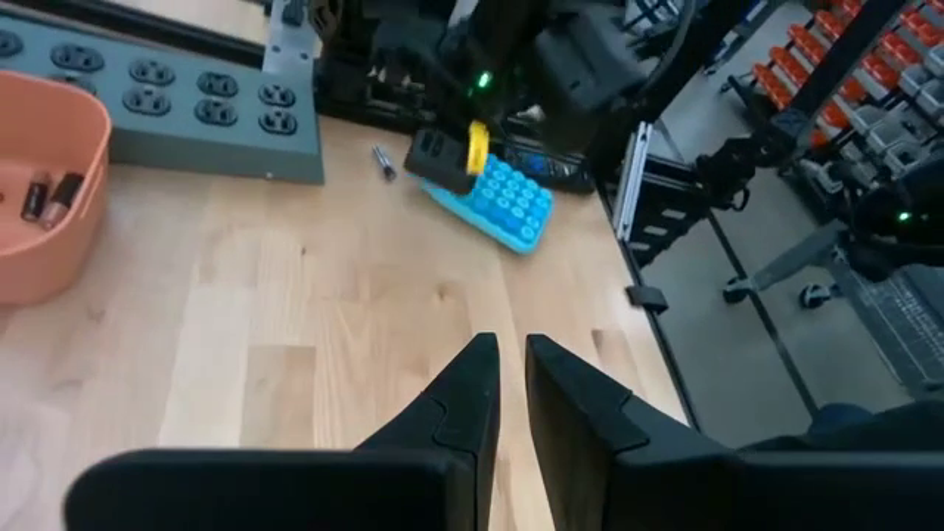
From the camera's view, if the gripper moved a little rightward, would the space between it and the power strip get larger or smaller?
larger
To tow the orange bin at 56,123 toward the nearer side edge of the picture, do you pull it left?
yes
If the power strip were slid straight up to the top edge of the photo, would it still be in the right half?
no
